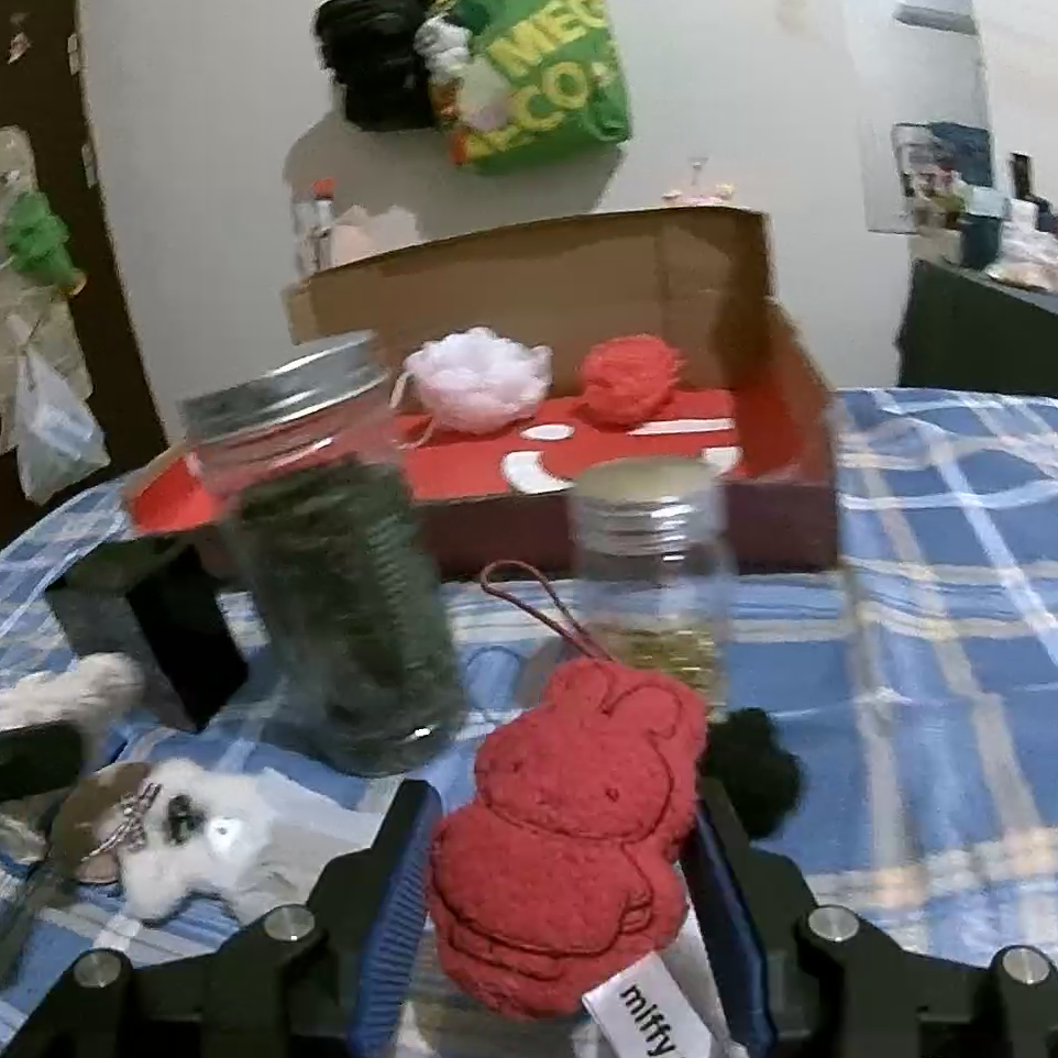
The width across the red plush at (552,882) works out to 1.5 inches.
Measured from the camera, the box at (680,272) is 16.7 inches away.
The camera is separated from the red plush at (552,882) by 3.7 inches.
